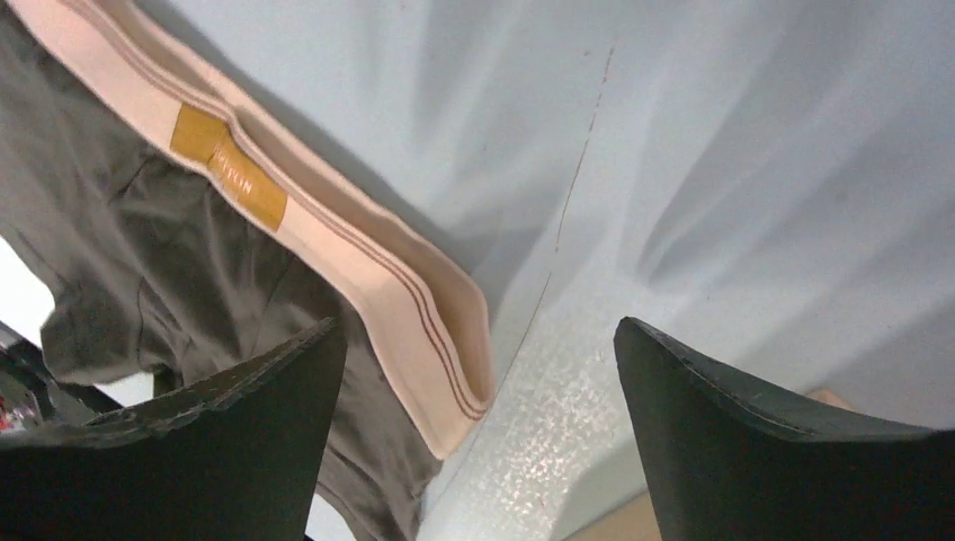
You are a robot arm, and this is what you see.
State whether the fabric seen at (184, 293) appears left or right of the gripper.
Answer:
Left
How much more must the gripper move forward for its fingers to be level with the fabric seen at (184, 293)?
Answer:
About 6.3 cm
